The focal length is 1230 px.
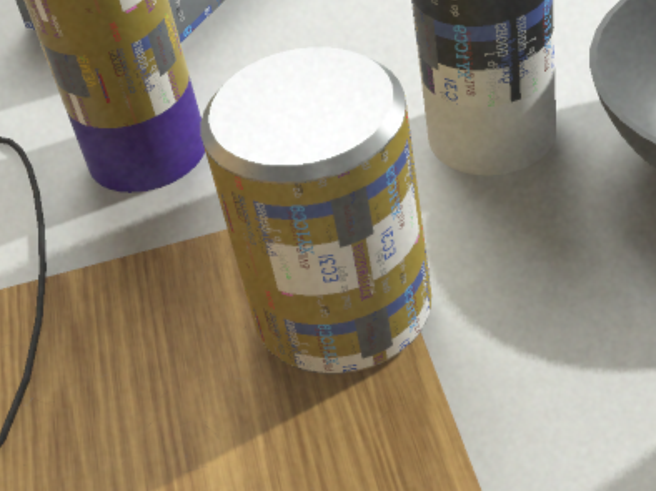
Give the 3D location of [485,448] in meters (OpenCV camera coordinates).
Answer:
(0.058, 0.075, 0.452)

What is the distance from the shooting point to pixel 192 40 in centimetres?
66.8

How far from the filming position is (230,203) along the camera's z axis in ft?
1.43

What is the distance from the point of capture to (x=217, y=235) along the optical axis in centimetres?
55.4

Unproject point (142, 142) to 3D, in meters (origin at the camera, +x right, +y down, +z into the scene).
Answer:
(-0.085, -0.047, 0.564)

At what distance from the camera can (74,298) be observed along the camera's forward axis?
1.769 ft

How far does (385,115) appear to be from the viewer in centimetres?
42.2

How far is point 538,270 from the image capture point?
0.51 meters

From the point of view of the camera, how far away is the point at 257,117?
17.01 inches

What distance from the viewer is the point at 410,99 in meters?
0.60

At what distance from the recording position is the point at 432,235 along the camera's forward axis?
53.4 centimetres
